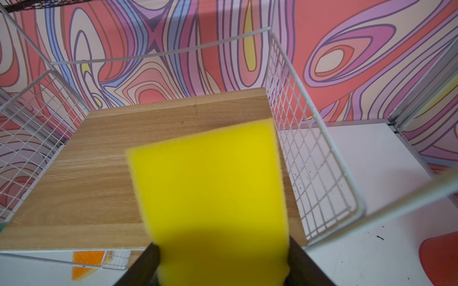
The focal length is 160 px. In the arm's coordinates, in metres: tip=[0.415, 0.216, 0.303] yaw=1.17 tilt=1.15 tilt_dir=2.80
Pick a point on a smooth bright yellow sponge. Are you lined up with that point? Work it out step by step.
Smooth bright yellow sponge: at (209, 223)
Spot straight below the gripper: (217, 234)
Error right in the picture ≈ -0.001 m
Error up in the picture ≈ -0.001 m
Picture right, in the arm's axes = (cos(yaw), sin(yaw)) = (cos(1.17), sin(1.17)) = (0.390, 0.921)
Picture up, in the arm's axes = (-sin(yaw), cos(yaw)) = (-0.921, 0.390)
Move = error right × picture right + error up × picture up = -0.001 × (0.390, 0.921) + (-0.001) × (-0.921, 0.390) = (0.001, -0.001) m
Target = tip + move = (0.415, 0.216) + (0.001, -0.001) = (0.416, 0.215) m
Distance to move = √(0.001² + (-0.001)²) = 0.001 m
Lined up (within 0.02 m)? 0.001 < 0.02, so yes
